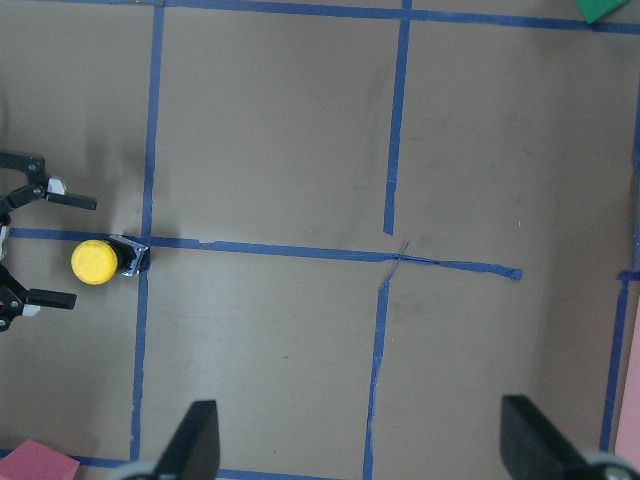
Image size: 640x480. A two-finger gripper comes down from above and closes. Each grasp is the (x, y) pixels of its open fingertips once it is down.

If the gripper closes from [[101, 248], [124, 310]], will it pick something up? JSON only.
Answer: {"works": false, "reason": "finger_hits_object"}

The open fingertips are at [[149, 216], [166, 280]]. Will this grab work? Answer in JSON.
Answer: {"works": false, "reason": "misses"}

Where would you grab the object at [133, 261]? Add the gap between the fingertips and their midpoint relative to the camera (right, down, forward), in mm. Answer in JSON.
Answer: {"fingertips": [[104, 226], [119, 290]], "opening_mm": 61, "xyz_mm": [-192, 16, 426]}

